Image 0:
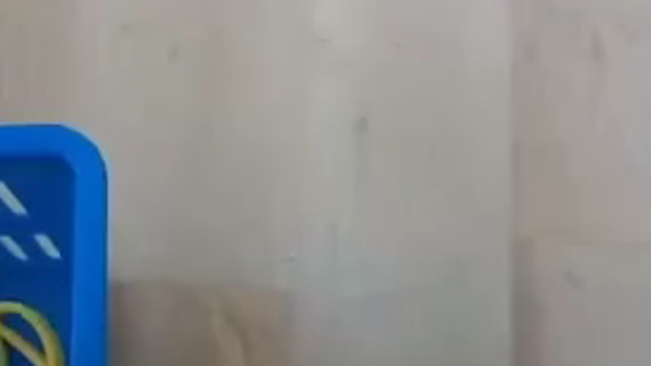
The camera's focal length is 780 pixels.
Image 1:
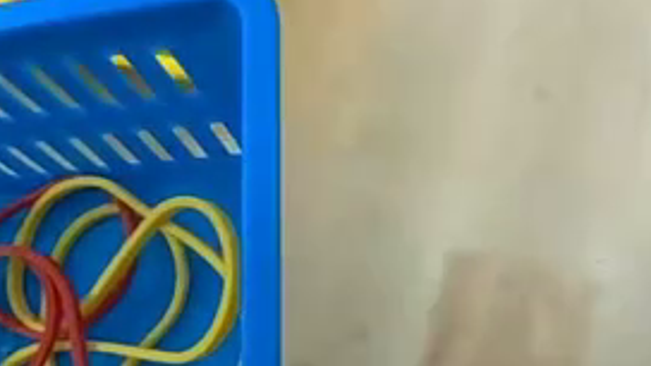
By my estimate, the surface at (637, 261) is 24.2 centimeters from the camera.
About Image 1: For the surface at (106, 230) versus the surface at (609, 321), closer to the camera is the surface at (106, 230).
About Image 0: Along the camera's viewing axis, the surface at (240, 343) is 16.0 centimeters out.
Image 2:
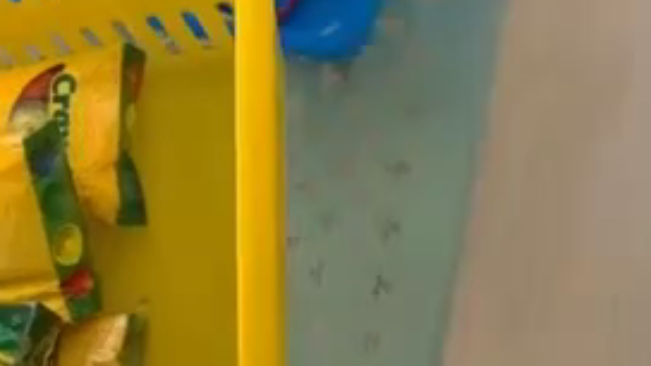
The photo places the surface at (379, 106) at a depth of 38.0 centimeters.
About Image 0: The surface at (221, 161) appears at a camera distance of 17.1 centimeters.
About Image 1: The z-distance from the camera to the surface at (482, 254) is 24.8 centimeters.
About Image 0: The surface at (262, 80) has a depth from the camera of 17.7 centimeters.
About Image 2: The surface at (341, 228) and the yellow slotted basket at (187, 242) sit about 22.8 centimeters from each other.
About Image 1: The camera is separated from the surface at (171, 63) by 12.8 centimeters.
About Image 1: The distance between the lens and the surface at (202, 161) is 16.0 centimeters.
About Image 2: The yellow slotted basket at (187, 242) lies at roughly 15.1 centimeters from the camera.
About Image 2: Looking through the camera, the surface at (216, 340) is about 14.5 centimeters away.
